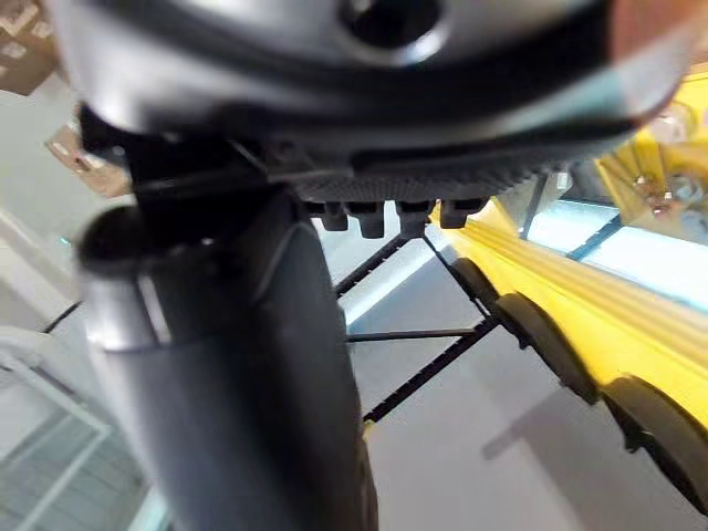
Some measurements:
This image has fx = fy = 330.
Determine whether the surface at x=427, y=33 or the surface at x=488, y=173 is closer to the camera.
the surface at x=427, y=33

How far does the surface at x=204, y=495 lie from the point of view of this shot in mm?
54mm

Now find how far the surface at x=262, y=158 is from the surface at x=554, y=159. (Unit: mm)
56mm

